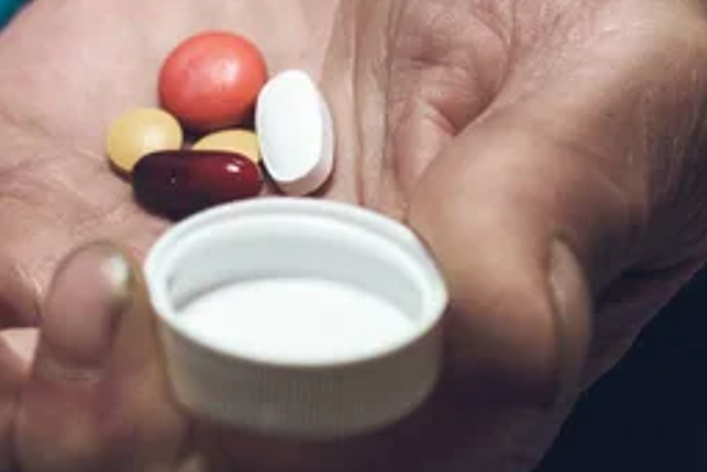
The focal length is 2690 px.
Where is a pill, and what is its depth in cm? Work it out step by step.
Position in the image: (295, 134)
Edge pixels: (284, 73), (306, 192)
Apparent span = sqrt((306 - 284)^2 + (192 - 73)^2) = 121 px
Real span: about 1.7 cm
Distance = focal length * real span / apparent span = 2690 * 1.7 / 121 = 37.8 cm
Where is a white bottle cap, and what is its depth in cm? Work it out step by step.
Position in the image: (298, 317)
Edge pixels: (151, 290), (442, 342)
Apparent span = sqrt((442 - 151)^2 + (342 - 290)^2) = 296 px
Real span: about 3.4 cm
Distance = focal length * real span / apparent span = 2690 * 3.4 / 296 = 30.9 cm
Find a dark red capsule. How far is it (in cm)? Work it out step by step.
Position in the image: (195, 181)
Edge pixels: (134, 184), (264, 176)
Apparent span = sqrt((264 - 134)^2 + (184 - 176)^2) = 130 px
Real span: about 1.8 cm
Distance = focal length * real span / apparent span = 2690 * 1.8 / 130 = 37.2 cm
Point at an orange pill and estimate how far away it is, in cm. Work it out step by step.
Position in the image: (212, 81)
Edge pixels: (164, 106), (262, 56)
Apparent span = sqrt((262 - 164)^2 + (106 - 56)^2) = 110 px
Real span: about 1.6 cm
Distance = focal length * real span / apparent span = 2690 * 1.6 / 110 = 39.1 cm
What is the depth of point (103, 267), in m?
0.299
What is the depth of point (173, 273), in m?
0.309
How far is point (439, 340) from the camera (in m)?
0.292
